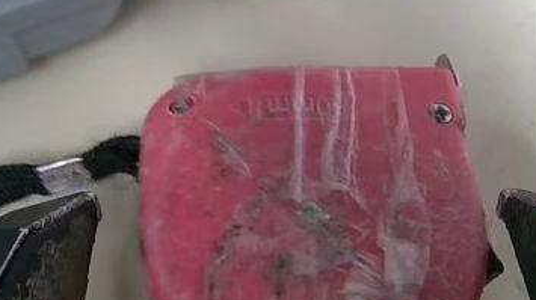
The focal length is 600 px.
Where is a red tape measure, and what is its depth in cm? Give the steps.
Location: (311, 228)
Opposite edges: (141, 246), (484, 217)
Apparent size = sqrt((484 - 141)^2 + (246 - 217)^2) = 344 px
Physical size ≈ 5.3 cm
Depth = focal length * physical size / apparent size = 600 * 5.3 / 344 = 9.2 cm
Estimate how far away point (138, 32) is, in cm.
13.0
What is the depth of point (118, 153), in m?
0.11
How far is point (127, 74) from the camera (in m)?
0.12
